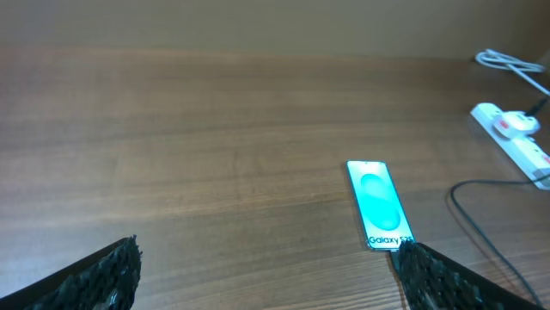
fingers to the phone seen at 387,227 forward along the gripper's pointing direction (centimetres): 23
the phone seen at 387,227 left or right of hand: right
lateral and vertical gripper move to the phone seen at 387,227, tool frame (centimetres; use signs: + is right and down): 15, 19
